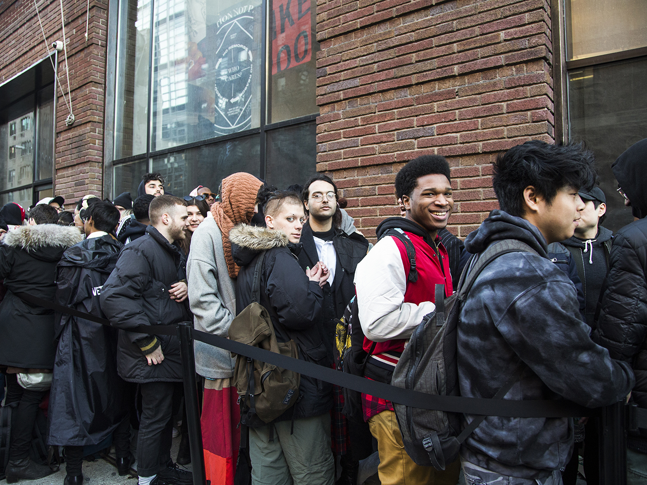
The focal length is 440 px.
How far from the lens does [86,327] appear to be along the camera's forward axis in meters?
3.35

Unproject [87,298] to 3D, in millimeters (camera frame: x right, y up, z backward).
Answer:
(-1805, -429, -3363)

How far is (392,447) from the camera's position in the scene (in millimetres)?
1881

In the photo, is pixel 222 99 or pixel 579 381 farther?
pixel 222 99

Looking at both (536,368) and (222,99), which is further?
(222,99)

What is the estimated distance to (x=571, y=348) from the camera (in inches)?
50.2

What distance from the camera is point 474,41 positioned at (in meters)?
3.60

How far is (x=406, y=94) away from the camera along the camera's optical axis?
4.00 meters

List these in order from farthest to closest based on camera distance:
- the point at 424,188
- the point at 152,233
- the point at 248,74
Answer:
1. the point at 248,74
2. the point at 152,233
3. the point at 424,188

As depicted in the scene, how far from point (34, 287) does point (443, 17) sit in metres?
4.01

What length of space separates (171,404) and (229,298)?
94 centimetres

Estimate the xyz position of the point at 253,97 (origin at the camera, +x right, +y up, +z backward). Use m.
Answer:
(-0.90, 1.87, -5.69)

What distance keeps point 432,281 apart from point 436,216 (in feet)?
1.07

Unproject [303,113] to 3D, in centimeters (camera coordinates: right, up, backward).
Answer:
(-23, 151, -517)

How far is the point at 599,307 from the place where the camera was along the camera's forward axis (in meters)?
1.89

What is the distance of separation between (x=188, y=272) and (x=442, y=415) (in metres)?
1.91

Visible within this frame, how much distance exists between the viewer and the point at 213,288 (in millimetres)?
2796

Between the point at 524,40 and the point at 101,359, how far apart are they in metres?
4.04

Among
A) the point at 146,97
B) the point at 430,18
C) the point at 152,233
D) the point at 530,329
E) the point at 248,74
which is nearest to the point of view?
the point at 530,329

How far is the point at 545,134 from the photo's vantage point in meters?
3.32

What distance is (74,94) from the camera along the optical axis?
7743 millimetres

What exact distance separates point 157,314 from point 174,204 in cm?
82

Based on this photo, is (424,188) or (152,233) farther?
(152,233)
